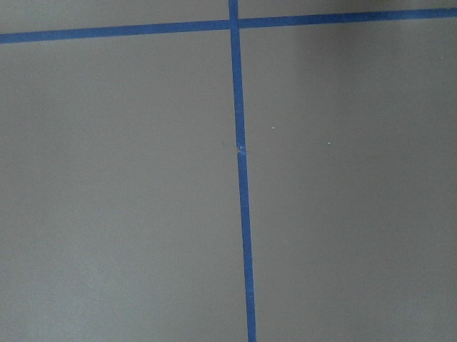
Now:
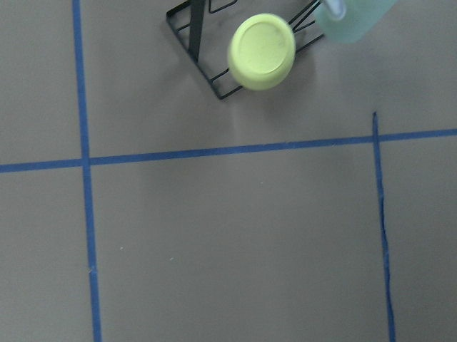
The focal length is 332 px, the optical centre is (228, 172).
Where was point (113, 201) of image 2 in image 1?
[265, 72]
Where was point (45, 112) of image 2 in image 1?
out of view
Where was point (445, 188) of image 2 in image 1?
out of view
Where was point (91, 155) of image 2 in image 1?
[240, 17]
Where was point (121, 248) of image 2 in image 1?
[272, 128]
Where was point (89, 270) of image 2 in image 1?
[238, 151]
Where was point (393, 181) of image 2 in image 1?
out of view
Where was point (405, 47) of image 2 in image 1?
out of view
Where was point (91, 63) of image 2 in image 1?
out of view
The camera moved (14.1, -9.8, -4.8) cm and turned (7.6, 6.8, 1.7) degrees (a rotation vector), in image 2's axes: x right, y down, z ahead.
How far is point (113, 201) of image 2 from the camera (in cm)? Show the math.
Same point in image 1: (265, 72)
Lens distortion: small
With the camera's turn undone = (265, 72) rotated by (-7.6, -6.8, -1.7) degrees = (223, 118)
Shift in x = 223 − 113 = 110 px
Pixels from centre = 223 − 228 = -5 px
Depth = (focal length × move right − pixels from centre × move ahead) / shift = (332 × 14.1 − (-5) × (-4.8)) / 110 = (4681.2 − 24) / 110 = 4657.2 / 110 = 42.3 cm
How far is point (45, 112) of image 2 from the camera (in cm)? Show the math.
Same point in image 1: out of view, so can't triangulate
Depth by eye ≈ 42.0 cm
